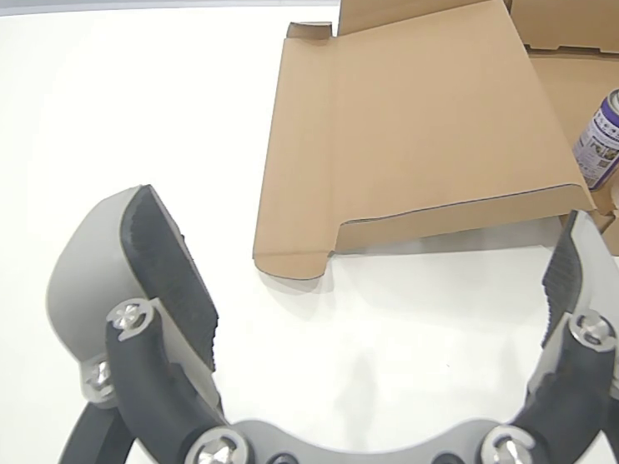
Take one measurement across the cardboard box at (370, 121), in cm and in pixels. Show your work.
Physical size ≈ 26.8 cm
Edges: (268, 147), (538, 80)
Size in pixels = √((538 - 268)² + (147 - 80)²) = 278 px
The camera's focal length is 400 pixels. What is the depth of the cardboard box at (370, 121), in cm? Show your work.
Distance = focal length · physical size / size in pixels = 400 · 26.8 / 278 = 38.6 cm
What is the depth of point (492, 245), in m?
0.35
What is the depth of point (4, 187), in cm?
36.3
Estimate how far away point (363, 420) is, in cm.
26.5
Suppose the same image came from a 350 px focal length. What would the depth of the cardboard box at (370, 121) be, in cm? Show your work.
Distance = focal length · physical size / size in pixels = 350 · 26.8 / 278 = 33.7 cm
